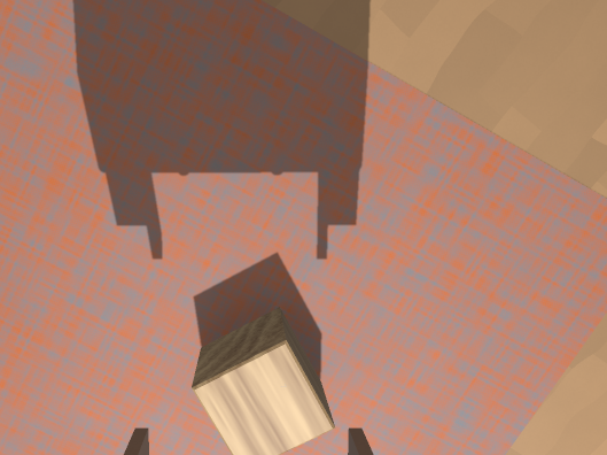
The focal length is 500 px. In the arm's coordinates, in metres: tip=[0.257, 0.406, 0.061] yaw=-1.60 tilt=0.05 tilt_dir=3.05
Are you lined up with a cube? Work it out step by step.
Cube: pixel (261, 391)
Going straight down, the gripper lands at: (248, 390)
Gap right in the picture ≈ 0.005 m
Gap up in the picture ≈ 0.000 m
Picture right, in the arm's axes = (cos(yaw), sin(yaw)) = (cos(-1.60), sin(-1.60)) = (-0.029, -1.000)
Picture up, in the arm's axes = (-sin(yaw), cos(yaw)) = (1.000, -0.029)
Move = gap right × picture right + gap up × picture up = 0.005 × (-0.029, -1.000) + 0.000 × (1.000, -0.029) = (0.000, -0.005) m
New position = tip + move = (0.257, 0.406) + (0.000, -0.005) = (0.257, 0.401) m
Distance to move = √(0.000² + (-0.005)²) = 0.005 m
Lined up (within 0.02 m)? 0.005 < 0.02, so yes
